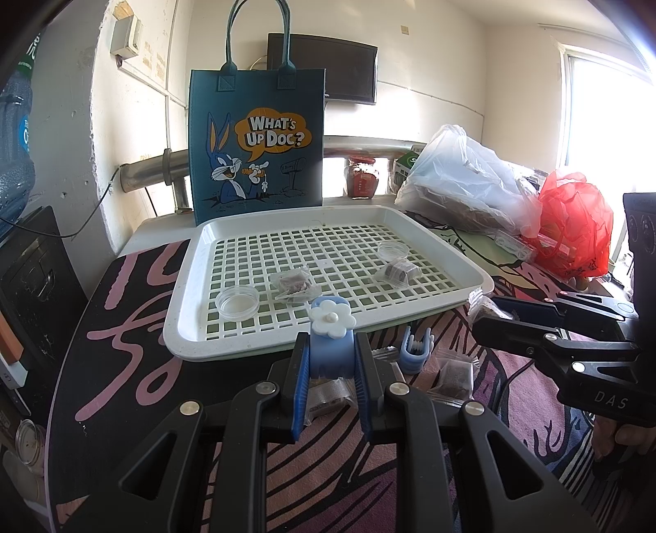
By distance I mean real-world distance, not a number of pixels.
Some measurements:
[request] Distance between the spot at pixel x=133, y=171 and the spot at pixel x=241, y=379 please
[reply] 19.6in or so.
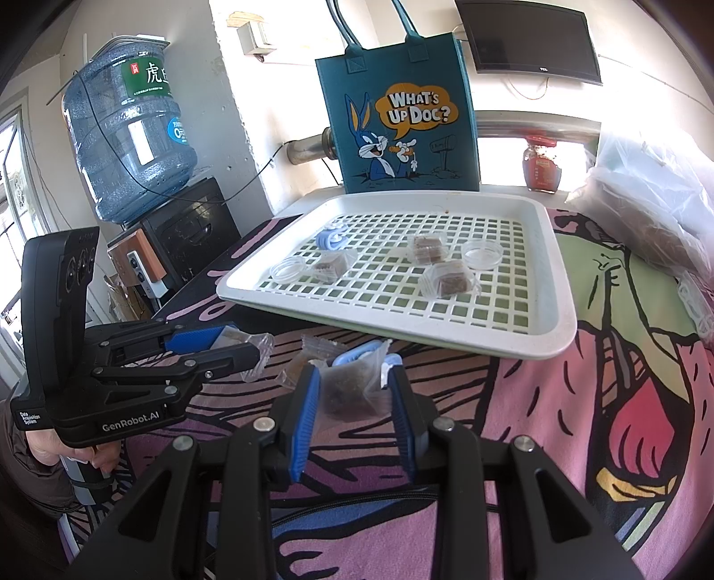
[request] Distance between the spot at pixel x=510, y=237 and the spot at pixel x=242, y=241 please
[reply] 16.6in or so.
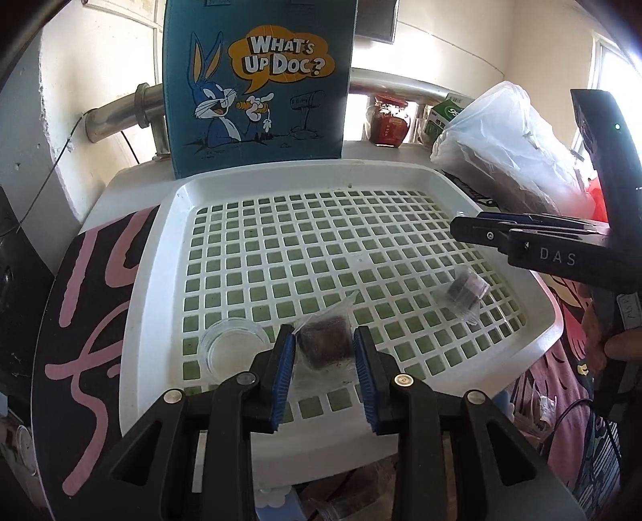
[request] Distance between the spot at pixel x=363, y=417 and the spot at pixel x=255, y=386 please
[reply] 2.7in or so.
